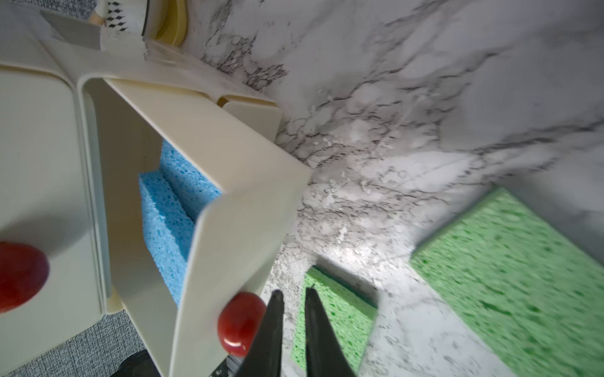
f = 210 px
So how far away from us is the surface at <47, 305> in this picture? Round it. roughly 14 cm
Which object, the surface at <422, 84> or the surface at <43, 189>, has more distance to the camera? the surface at <422, 84>
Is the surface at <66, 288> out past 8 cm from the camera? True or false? true
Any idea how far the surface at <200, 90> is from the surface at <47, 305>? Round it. roughly 16 cm
